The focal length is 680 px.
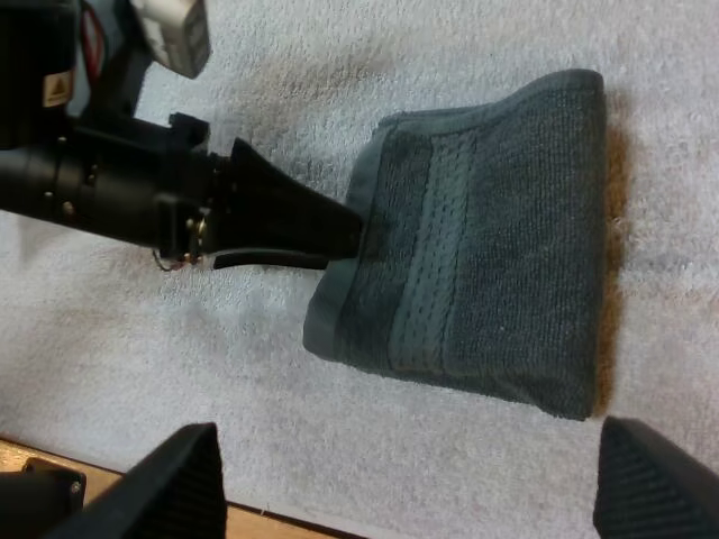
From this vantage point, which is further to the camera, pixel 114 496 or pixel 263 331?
pixel 263 331

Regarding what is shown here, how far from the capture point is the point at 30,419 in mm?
561

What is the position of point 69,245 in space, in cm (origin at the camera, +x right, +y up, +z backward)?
(-24.7, 2.9, -57.1)

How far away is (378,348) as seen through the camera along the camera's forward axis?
35.2 centimetres

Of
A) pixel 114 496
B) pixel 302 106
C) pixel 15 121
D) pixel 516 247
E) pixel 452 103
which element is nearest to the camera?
pixel 114 496

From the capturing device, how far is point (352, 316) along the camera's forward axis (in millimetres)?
363

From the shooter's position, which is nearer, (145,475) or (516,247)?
(145,475)

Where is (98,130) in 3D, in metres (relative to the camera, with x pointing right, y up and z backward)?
(-0.113, 0.063, -0.289)

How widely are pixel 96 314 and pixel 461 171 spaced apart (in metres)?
0.330

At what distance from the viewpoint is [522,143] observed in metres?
0.323

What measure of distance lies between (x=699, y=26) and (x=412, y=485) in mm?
260

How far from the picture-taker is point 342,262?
375 millimetres

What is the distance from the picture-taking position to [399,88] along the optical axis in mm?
404

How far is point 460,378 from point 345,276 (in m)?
0.086

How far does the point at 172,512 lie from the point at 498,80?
32.4 cm

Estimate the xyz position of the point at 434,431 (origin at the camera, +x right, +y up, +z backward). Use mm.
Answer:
(35, -79, -355)

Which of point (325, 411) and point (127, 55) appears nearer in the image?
point (127, 55)

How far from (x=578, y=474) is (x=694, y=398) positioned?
0.201ft

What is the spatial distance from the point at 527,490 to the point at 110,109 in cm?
25.5

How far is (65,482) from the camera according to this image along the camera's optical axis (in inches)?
19.84

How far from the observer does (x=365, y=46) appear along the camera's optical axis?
424 mm

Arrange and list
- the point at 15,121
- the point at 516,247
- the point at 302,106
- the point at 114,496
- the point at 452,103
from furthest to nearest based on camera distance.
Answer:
the point at 302,106
the point at 452,103
the point at 516,247
the point at 15,121
the point at 114,496

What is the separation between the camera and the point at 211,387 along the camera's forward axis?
17.79 inches
